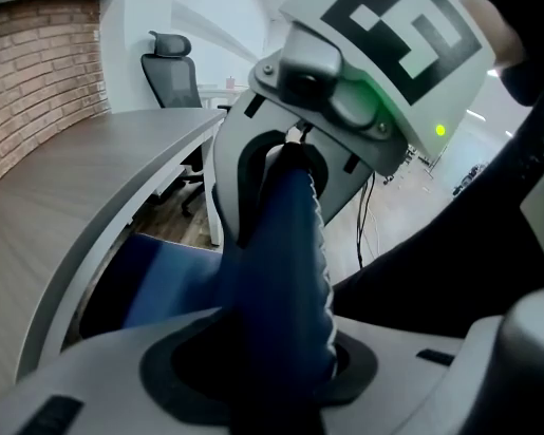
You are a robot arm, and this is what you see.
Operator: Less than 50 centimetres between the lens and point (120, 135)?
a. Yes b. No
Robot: a
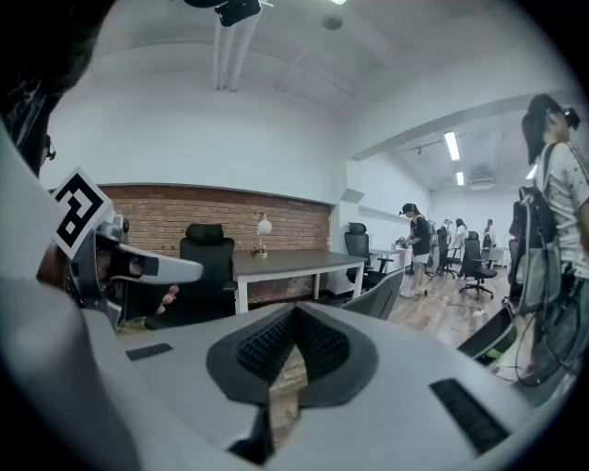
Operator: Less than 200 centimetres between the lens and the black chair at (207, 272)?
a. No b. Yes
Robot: b
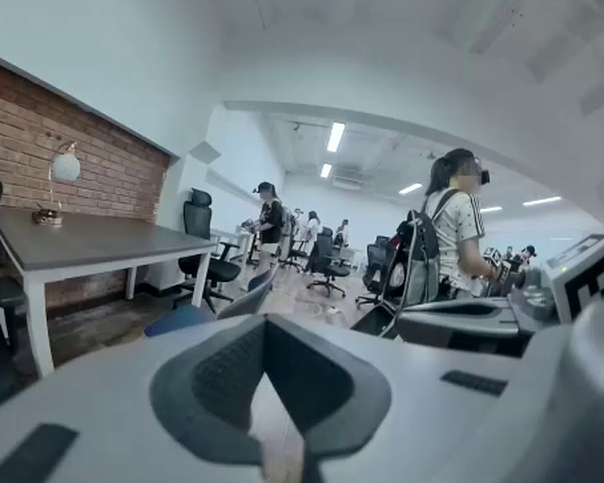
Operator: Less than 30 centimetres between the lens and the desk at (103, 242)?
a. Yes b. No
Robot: b
